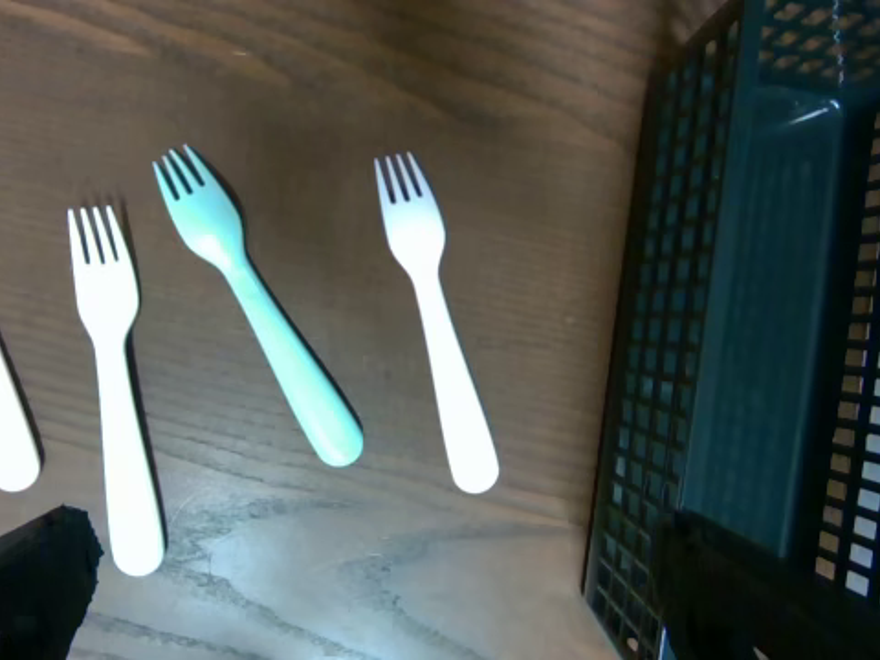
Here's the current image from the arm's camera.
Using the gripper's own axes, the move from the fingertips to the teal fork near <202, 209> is 2.8 inches left, 0.3 inches up and 7.1 inches forward.
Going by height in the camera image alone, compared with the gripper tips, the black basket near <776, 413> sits higher.
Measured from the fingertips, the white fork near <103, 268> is 8.2 inches away.
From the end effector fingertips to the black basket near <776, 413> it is 10.9 inches.
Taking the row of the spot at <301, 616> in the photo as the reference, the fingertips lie above it.
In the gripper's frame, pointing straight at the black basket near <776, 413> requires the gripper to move down.
